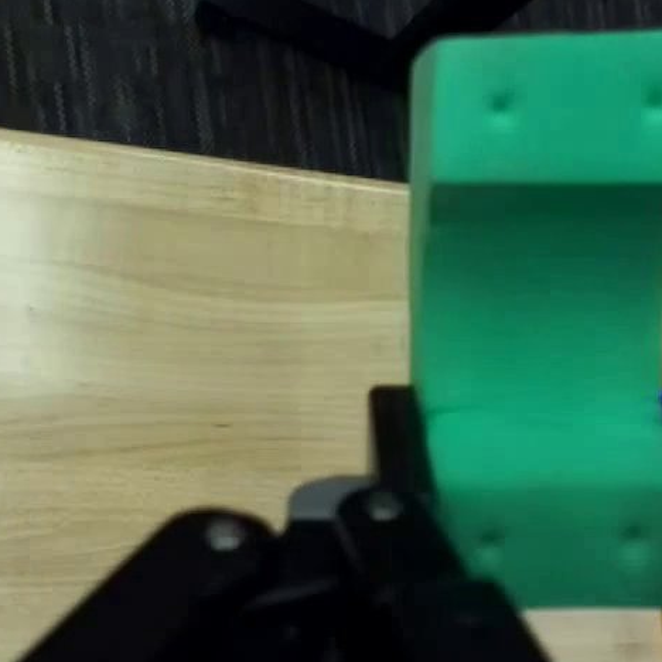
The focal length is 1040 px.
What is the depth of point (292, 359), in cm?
43.7
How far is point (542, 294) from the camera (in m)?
0.151
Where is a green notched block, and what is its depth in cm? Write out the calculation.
Position in the image: (563, 120)
Edge pixels: (552, 605), (570, 34)
Size in the image = √((570 − 552)² + (605 − 34)²) = 571 px
True size ≈ 7.8 cm
Distance from the camera = focal length × true size / size in the image = 1040 × 7.8 / 571 = 14.2 cm
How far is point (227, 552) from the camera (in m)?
0.114
